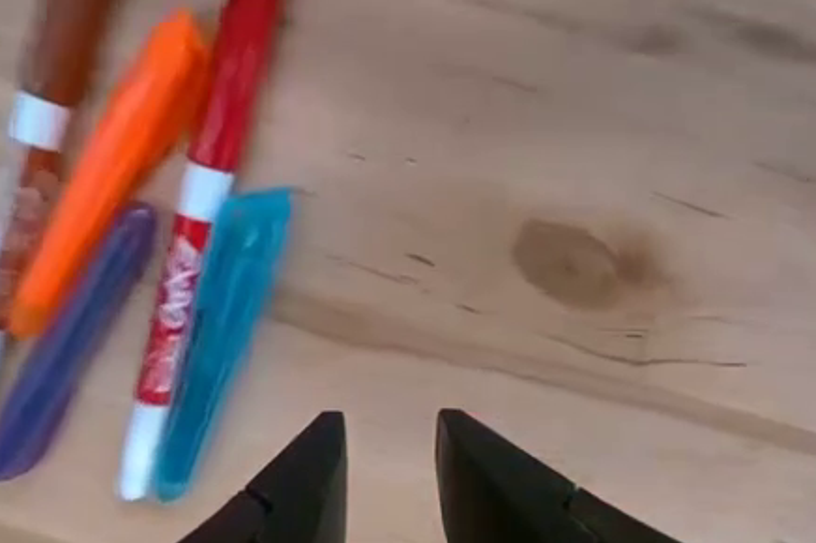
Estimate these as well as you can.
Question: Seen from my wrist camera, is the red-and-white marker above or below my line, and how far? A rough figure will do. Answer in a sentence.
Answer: Measured in the wrist cam image, the red-and-white marker's vertical distance from the end effector's aim line is 5mm up.

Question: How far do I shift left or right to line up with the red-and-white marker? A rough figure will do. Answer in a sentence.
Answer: Seen from the wrist camera, the red-and-white marker is offset from the fingertips by 50mm left.

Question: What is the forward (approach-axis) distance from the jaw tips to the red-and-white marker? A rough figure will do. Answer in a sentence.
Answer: For the fingertips to be even with the red-and-white marker, the arm must advance 43mm.

